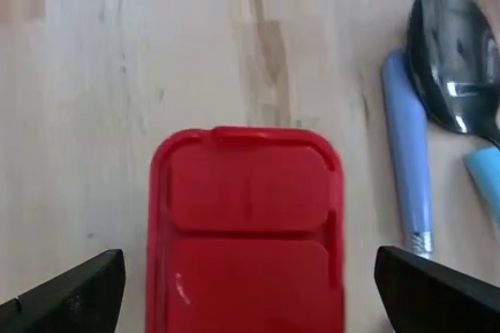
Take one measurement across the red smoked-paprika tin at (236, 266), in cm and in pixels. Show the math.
Actual size ≈ 4.6 cm
Edge pixels: (148, 265), (342, 268)
Apparent size = √((342 - 148)² + (268 - 265)²) = 194 px
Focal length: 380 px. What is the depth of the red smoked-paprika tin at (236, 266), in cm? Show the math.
Distance = focal length · actual size / apparent size = 380 · 4.6 / 194 = 9.0 cm
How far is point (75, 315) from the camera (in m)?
0.078
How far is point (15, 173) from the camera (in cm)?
17.0
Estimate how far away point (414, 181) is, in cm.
16.5
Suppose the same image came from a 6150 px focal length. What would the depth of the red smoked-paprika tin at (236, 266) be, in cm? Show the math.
Distance = focal length · actual size / apparent size = 6150 · 4.6 / 194 = 145.8 cm
